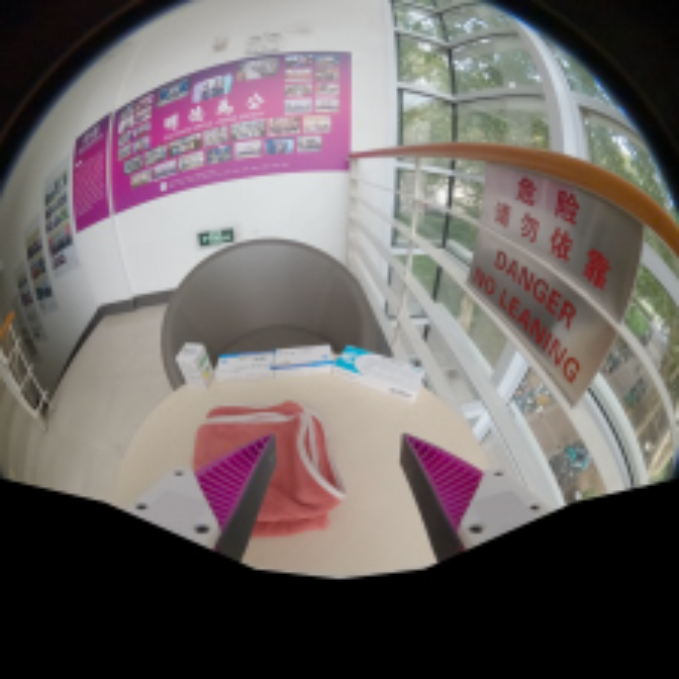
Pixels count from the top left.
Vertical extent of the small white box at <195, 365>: 7 centimeters
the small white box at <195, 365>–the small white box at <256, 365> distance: 11 centimeters
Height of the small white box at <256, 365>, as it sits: 2 centimeters
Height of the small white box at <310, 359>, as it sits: 2 centimeters
